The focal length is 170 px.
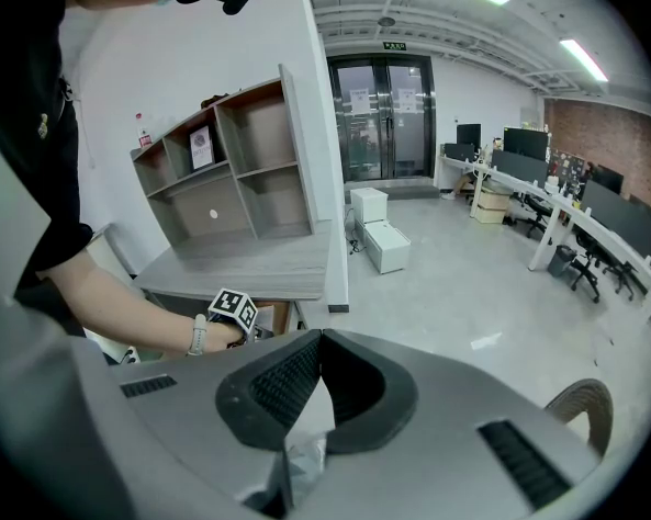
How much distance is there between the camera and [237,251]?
0.64m

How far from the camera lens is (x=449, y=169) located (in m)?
2.57

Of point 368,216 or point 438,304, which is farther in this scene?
point 368,216

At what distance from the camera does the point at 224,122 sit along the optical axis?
0.43m

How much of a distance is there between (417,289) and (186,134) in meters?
1.78

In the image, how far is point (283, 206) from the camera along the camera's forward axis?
2.399 ft

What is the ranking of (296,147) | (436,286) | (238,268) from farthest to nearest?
(436,286) > (238,268) > (296,147)

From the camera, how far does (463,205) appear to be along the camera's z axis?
2.39 m

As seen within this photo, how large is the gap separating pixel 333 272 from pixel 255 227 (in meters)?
0.51

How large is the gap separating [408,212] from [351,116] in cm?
202.5

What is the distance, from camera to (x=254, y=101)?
1.451ft

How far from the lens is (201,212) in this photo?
0.77m

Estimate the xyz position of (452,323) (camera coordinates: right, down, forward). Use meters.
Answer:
(0.878, 0.444, 0.960)

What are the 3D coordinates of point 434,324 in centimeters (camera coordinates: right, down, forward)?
(73.9, 44.3, 99.0)

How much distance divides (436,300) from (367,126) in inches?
121.06

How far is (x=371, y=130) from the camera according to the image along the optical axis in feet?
8.26

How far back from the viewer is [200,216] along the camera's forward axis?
791 millimetres

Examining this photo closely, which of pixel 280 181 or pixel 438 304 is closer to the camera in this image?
pixel 280 181

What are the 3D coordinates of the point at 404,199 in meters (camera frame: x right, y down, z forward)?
(1.501, -1.135, 2.853)

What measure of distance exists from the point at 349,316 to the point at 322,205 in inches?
31.37

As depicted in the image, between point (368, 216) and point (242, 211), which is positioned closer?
point (242, 211)

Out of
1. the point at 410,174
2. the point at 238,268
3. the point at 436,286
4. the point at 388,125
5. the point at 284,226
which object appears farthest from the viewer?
the point at 410,174

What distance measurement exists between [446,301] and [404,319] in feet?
1.29
